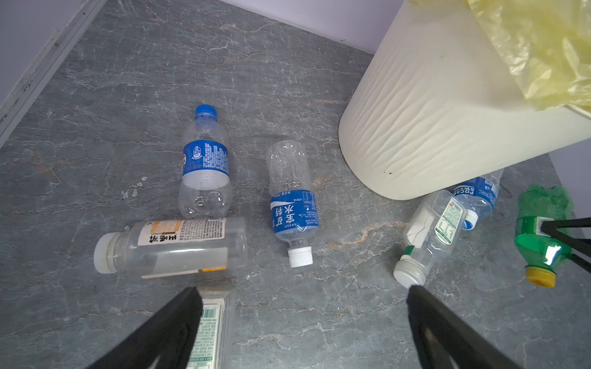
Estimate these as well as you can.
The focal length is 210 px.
Give the depth of point (254, 104) relative to the camera. [inches]
Answer:
The depth is 15.0 inches.
distance from camera to the blue-cap bottle at (205, 166) (inches)?
Answer:
The camera is 10.1 inches from the blue-cap bottle at (205, 166).
Estimate, in the real 3D scene, the distance from the green-white label bottle at (211, 326) to the blue-cap bottle at (205, 166). [inches]
Answer:
Somewhere around 7.1 inches.
